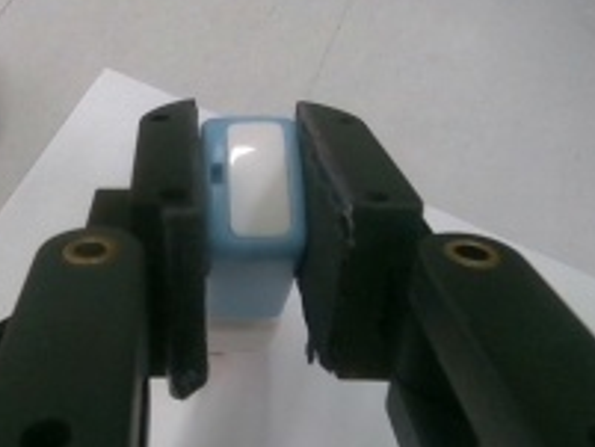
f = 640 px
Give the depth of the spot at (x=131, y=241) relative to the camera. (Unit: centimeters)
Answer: around 7.9 centimeters
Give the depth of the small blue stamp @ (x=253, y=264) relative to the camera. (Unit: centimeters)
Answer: around 10.2 centimeters
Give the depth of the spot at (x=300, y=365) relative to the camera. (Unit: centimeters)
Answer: around 14.7 centimeters
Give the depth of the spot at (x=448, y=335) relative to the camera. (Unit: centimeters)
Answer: around 7.3 centimeters
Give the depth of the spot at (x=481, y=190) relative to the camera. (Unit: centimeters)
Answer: around 17.8 centimeters
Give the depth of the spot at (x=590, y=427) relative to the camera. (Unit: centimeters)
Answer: around 5.8 centimeters
